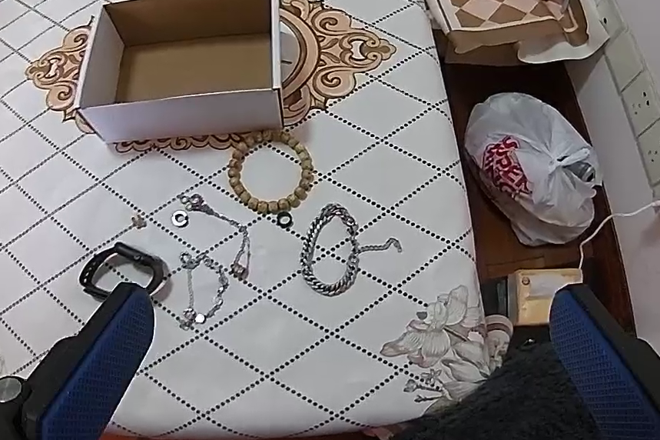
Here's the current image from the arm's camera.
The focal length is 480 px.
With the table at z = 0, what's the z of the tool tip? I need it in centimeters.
25.9
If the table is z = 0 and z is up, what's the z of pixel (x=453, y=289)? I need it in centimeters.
0.0
